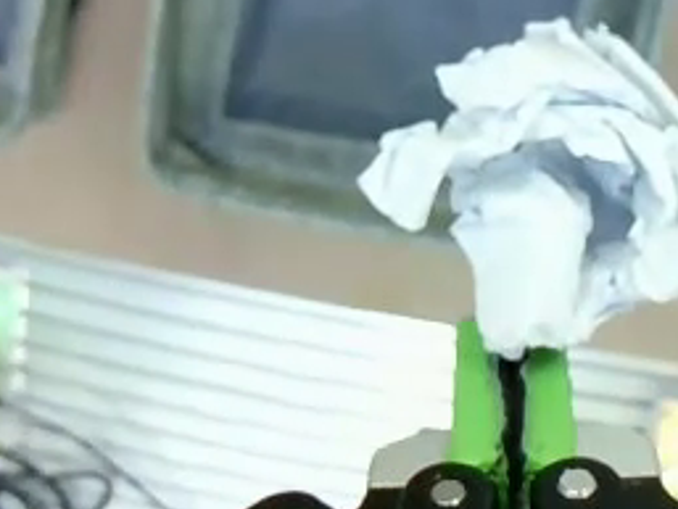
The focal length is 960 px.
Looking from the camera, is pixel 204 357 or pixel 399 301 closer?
pixel 399 301

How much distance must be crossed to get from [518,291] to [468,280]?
53.0 centimetres

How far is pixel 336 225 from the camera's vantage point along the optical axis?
1.853ft

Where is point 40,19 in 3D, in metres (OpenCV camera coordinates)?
(-0.174, -0.129, 0.527)

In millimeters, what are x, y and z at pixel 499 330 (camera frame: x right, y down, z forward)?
(22, 11, 133)

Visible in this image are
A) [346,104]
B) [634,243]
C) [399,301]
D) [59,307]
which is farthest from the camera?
[59,307]

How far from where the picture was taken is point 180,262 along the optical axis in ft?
2.188

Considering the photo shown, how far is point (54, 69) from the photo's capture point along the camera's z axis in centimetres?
58.5

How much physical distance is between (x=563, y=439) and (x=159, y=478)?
32.82 inches

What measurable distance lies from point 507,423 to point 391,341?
0.710 meters

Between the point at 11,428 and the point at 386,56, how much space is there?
1.724 ft

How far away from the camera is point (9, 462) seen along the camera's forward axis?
0.887 m

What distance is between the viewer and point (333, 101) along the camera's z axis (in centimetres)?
61.3

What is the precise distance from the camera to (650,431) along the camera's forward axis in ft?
2.798

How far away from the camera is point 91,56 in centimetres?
61.7

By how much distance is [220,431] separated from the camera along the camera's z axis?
0.880 meters

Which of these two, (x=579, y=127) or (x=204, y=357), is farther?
(x=204, y=357)

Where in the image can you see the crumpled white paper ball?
(565, 170)
